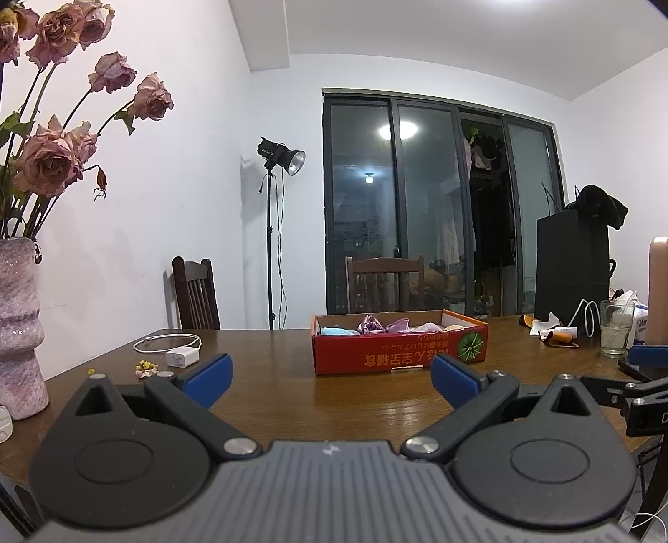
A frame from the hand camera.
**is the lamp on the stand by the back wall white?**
No, the lamp on the stand has a black body.

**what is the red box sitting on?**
The red box is on the wooden table.

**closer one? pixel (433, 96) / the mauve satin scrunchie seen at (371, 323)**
the mauve satin scrunchie seen at (371, 323)

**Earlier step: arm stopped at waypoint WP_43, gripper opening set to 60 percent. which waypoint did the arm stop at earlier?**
The arm stopped at waypoint WP_43.

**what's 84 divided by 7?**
12

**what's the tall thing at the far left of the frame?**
It's a vase holding dusty pink roses.

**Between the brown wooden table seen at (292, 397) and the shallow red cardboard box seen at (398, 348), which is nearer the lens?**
the brown wooden table

